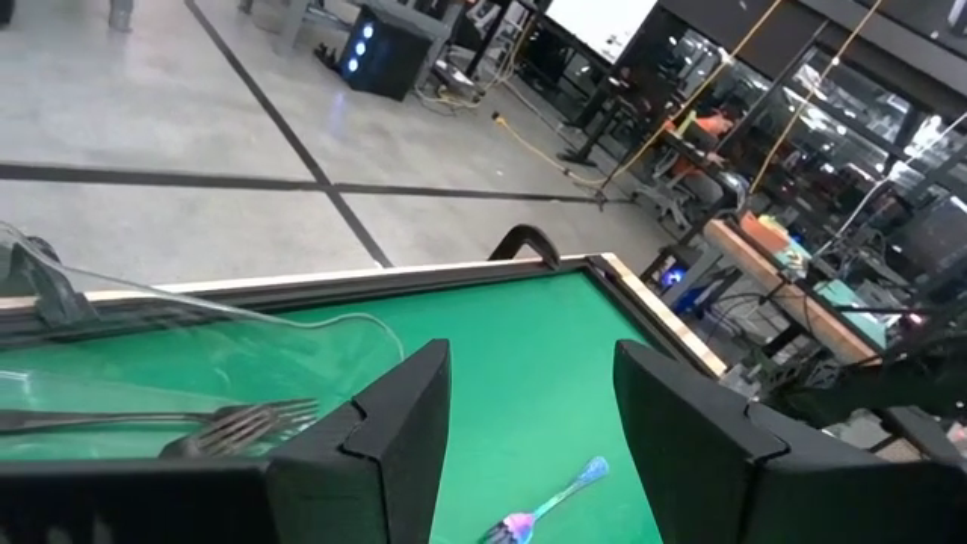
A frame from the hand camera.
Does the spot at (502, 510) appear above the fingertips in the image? No.
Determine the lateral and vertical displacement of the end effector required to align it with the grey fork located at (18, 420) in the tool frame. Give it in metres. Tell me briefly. Move 0.273 m left and 0.113 m down.
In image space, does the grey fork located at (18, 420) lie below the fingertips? Yes.
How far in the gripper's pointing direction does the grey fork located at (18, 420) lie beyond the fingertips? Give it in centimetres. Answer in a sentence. The axial distance from the jaws to the grey fork located at (18, 420) is 12.9 cm.
